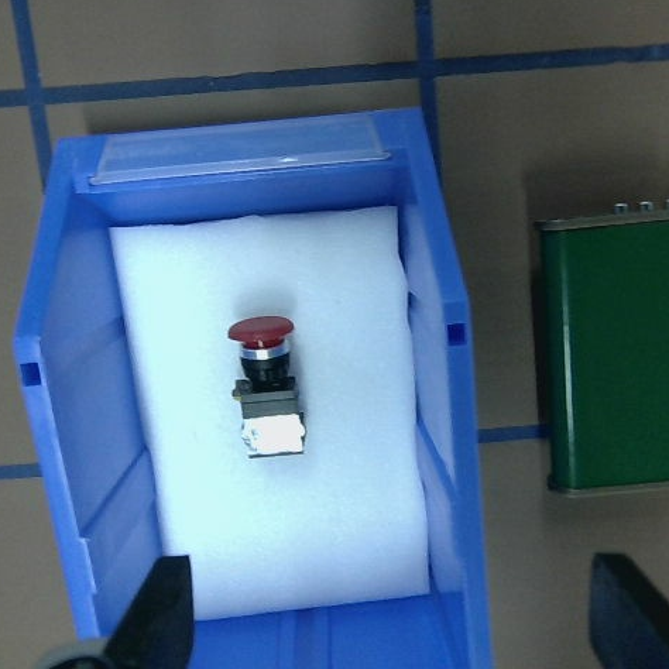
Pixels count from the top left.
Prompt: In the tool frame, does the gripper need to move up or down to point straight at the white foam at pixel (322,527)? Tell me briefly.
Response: Move down.

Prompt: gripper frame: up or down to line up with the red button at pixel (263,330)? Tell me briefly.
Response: It's up in the gripper's frame.

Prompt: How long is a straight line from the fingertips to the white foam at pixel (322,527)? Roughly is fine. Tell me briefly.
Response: approx 0.27 m

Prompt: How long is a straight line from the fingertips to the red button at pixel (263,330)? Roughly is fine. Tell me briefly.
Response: approx 0.22 m

